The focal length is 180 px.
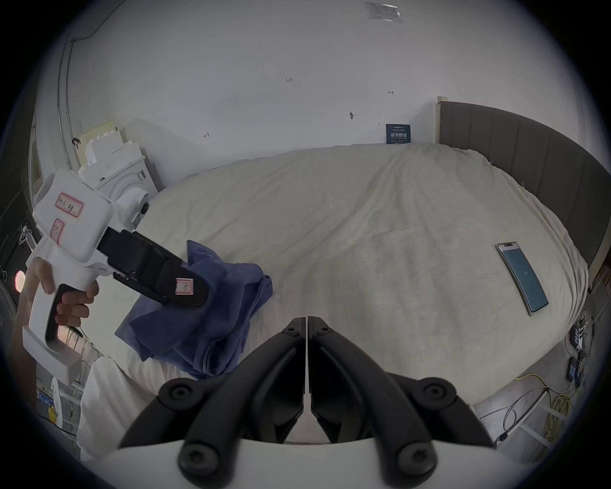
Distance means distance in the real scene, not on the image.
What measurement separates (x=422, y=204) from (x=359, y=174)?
23.3 cm

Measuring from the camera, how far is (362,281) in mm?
245

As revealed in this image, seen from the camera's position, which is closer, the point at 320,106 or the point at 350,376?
the point at 350,376

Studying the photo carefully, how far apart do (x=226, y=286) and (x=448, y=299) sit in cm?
29.4

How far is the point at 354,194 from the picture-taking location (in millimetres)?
420

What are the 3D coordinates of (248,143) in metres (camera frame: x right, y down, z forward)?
(-0.376, -0.675, 1.047)

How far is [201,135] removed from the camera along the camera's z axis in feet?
3.255

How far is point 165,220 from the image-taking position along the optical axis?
1.816 ft

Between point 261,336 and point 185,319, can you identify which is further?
point 261,336

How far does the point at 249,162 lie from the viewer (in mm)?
946

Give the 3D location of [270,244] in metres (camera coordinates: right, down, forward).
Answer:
(-0.066, 0.000, 0.338)

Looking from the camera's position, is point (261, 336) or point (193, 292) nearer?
point (193, 292)

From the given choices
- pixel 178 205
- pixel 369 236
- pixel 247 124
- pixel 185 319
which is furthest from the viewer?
pixel 247 124

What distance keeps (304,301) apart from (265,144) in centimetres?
112.6

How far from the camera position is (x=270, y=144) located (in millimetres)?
1052

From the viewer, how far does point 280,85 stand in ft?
2.630

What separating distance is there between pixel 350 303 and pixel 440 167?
0.615 metres

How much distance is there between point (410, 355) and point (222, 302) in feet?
0.748

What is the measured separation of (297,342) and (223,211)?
488mm

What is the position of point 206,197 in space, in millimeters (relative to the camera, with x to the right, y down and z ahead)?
(-381, -182, 617)

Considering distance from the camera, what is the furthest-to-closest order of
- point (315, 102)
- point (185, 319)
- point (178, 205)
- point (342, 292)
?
point (315, 102), point (178, 205), point (342, 292), point (185, 319)

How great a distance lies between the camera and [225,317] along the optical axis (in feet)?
0.610

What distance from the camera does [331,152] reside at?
81.2cm
